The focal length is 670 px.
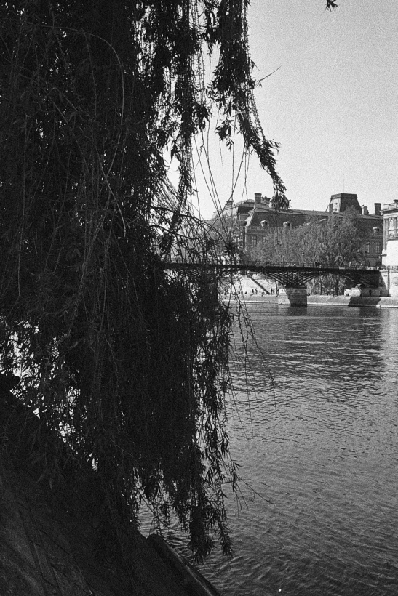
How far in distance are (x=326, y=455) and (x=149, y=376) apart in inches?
231

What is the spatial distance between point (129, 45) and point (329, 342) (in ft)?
73.4

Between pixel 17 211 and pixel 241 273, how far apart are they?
4.64 feet

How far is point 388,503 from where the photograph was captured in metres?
6.98

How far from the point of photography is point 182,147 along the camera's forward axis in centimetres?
353

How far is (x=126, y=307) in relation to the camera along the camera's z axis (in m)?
3.21

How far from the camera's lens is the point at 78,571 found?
9.35ft

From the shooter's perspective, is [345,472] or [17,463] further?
[345,472]

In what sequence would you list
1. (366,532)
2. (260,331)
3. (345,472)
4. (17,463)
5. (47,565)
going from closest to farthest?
(47,565) → (17,463) → (366,532) → (345,472) → (260,331)

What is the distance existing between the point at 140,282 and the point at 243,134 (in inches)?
36.7

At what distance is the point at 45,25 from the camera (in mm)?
2778

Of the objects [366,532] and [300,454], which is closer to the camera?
[366,532]

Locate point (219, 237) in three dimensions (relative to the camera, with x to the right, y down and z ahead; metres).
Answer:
(0.11, -0.32, 3.52)

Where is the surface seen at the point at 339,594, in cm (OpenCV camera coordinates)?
(108, 227, 512)

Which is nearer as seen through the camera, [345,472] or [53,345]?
[53,345]

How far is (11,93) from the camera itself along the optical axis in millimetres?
2659

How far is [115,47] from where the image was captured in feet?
10.4

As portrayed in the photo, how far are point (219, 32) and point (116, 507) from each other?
7.93 feet

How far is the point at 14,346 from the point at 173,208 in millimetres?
1106

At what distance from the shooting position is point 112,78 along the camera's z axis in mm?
3124

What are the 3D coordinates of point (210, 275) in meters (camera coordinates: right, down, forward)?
(0.06, -0.12, 3.61)

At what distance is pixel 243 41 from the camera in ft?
10.8

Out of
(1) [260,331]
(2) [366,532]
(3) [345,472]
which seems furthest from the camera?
(1) [260,331]
